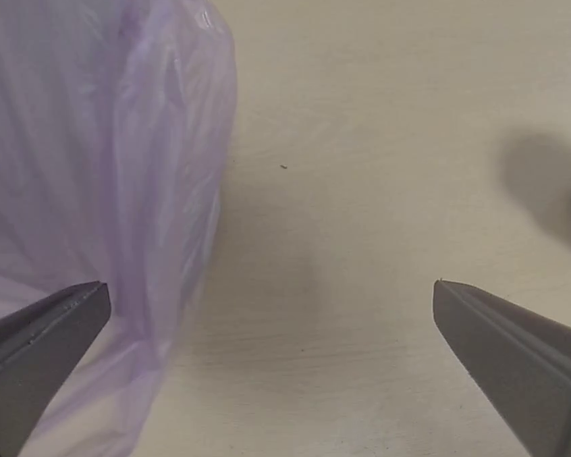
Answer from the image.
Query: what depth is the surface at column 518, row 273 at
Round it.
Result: 23 cm
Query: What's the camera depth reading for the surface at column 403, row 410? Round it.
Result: 22 cm
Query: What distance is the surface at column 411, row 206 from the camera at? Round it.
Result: 25 cm
